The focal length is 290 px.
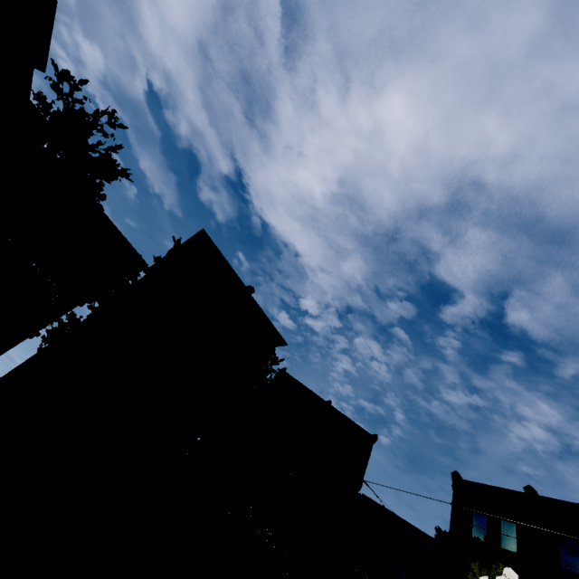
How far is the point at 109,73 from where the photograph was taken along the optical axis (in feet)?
253

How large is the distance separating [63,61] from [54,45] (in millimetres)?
3344

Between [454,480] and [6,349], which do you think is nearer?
[6,349]

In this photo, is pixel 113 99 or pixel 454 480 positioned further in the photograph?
pixel 113 99

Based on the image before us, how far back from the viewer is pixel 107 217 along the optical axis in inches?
659

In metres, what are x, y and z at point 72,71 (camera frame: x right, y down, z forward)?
(-54.59, -55.05, 72.94)

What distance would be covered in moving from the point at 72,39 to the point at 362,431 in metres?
107

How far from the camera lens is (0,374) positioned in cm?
6359

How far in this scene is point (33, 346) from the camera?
6806 cm

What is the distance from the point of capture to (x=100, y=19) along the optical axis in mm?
73625

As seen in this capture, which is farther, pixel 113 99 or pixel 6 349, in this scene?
pixel 113 99

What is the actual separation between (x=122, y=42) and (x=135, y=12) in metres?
8.54

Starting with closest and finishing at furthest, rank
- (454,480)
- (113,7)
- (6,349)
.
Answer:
(6,349) → (454,480) → (113,7)

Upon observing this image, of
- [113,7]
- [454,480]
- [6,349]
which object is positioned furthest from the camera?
[113,7]

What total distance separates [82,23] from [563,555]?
121m

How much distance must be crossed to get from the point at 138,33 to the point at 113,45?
25.4ft

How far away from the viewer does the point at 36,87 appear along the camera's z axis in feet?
228

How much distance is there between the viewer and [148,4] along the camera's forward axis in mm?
77250

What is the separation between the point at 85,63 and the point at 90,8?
12493mm

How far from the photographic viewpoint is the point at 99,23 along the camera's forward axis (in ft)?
242

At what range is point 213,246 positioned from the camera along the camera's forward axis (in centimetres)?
2203

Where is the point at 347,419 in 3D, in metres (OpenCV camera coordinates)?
(5.19, 11.54, 25.73)

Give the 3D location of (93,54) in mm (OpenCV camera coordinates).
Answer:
(-50488, -60516, 74625)
